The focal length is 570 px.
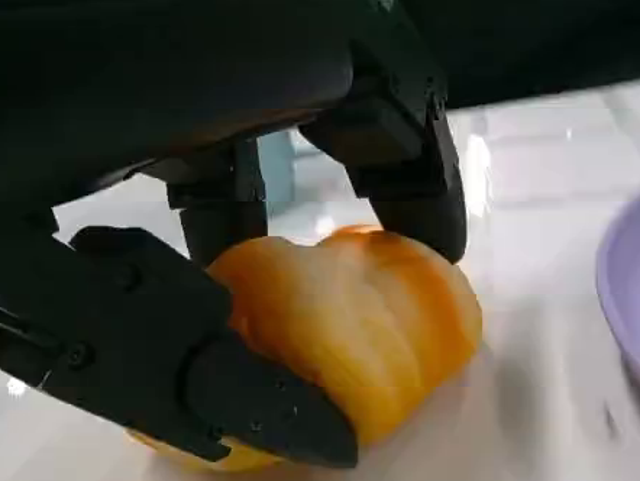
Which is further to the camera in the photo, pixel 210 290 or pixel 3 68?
pixel 210 290

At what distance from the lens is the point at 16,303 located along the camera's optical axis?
3.07 inches

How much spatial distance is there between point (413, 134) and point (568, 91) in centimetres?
51.2

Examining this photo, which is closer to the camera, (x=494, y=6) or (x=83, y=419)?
(x=83, y=419)

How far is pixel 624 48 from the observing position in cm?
54.1

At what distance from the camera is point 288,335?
12.0 cm

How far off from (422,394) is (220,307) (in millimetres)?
69

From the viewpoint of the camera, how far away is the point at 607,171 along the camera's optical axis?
270 millimetres

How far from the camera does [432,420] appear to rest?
156 mm

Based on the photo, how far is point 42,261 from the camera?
80 millimetres

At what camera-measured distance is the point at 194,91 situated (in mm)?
70

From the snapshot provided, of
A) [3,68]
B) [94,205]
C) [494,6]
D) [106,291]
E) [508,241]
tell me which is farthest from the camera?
[494,6]

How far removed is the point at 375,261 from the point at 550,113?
281 millimetres

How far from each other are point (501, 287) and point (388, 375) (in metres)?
0.093

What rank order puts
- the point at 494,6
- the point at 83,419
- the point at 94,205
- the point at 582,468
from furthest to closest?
the point at 494,6 → the point at 94,205 → the point at 83,419 → the point at 582,468

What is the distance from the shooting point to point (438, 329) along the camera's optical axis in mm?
141

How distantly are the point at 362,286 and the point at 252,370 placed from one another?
3.9 centimetres

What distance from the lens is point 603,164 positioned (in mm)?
278

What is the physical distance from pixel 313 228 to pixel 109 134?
0.228 metres

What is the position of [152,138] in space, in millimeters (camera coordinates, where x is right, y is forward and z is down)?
(-19, 68, -12)

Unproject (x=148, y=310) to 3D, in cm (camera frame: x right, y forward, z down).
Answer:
(-2.7, 9.1, 1.1)

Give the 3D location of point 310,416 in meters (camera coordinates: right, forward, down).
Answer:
(-0.002, 0.113, 0.035)
